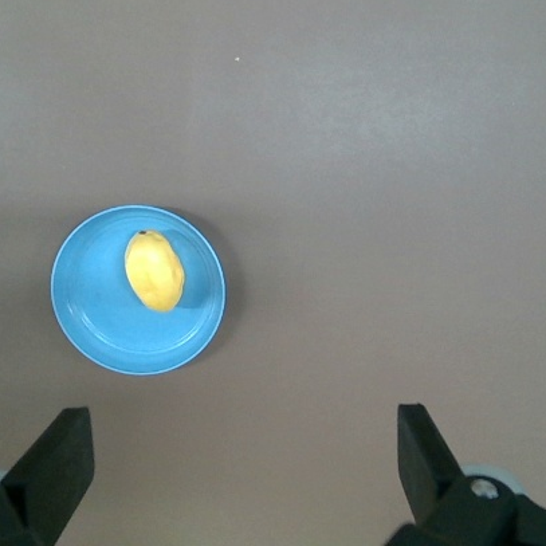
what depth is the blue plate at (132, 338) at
60.9 cm.
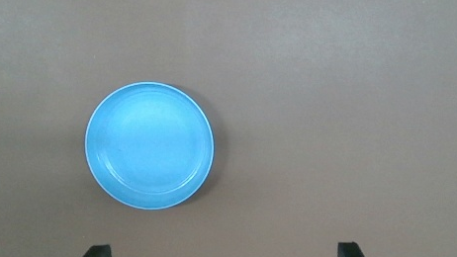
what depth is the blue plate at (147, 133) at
59.8 cm.
